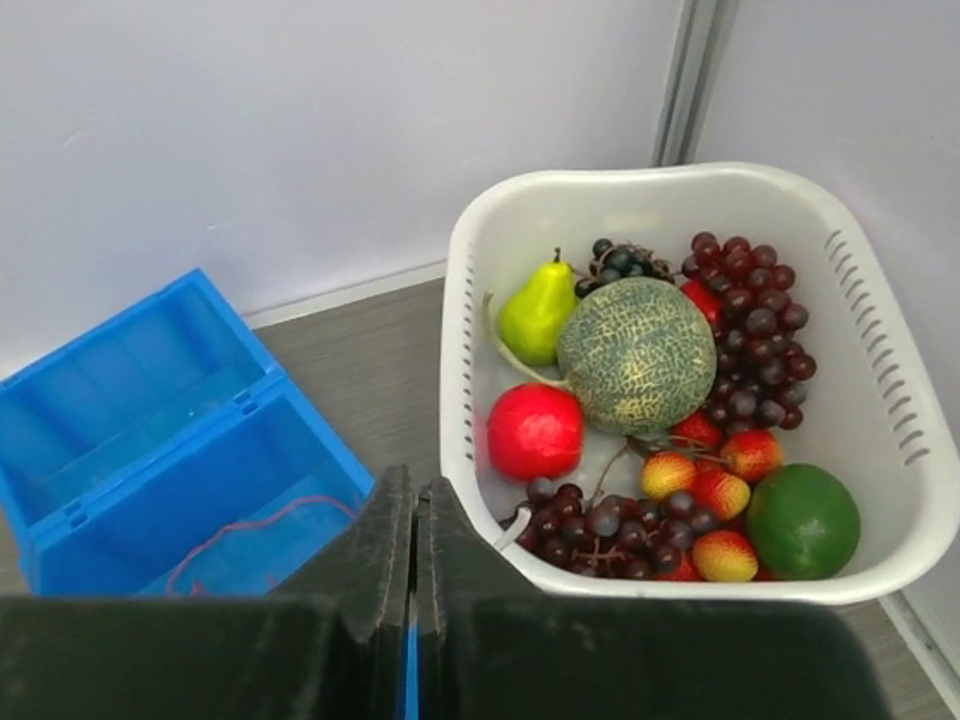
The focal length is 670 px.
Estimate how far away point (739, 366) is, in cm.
50.6
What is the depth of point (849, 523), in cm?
40.7
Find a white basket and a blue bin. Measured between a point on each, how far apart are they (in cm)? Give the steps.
White basket: pixel (876, 431), depth ≈ 42.0 cm
Blue bin: pixel (114, 477), depth ≈ 45.8 cm
Gap across the image ≈ 50.0 cm
Depth gap = 45.8 − 42.0 = 3.8 cm
Distance = √(gap across the image² + depth gap²) = √(50.0² + 3.8²) = 50.1 cm
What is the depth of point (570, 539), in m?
0.444
